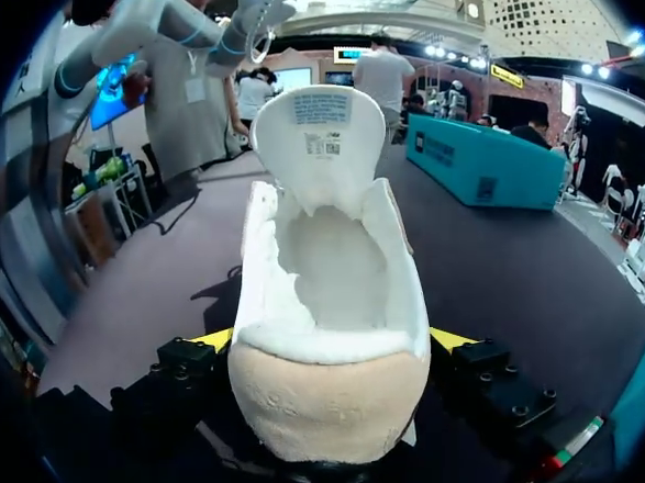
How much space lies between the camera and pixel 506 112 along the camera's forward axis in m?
3.783

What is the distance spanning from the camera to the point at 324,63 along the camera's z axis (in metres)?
5.330

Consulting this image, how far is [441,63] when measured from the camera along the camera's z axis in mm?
4225

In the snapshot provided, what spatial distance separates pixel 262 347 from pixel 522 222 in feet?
1.503

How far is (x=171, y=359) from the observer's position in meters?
0.062

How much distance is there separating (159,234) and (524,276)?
1.807ft

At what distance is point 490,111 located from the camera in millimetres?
4167

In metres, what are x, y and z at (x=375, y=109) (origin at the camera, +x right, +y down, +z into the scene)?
(0.027, -0.070, 0.106)

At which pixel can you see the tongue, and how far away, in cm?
[320,130], 12.0 cm

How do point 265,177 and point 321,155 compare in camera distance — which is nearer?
point 321,155

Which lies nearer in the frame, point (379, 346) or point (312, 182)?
point (379, 346)

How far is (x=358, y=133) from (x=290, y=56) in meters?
7.586

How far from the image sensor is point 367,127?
0.375 feet

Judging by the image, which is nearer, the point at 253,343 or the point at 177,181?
the point at 253,343

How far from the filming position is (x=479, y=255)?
24.2cm

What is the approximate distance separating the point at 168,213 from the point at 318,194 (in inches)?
16.21

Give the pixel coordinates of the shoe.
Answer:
(331, 339)

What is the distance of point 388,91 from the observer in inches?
65.28

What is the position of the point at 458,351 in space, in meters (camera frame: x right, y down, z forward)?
(0.051, 0.042, 0.069)
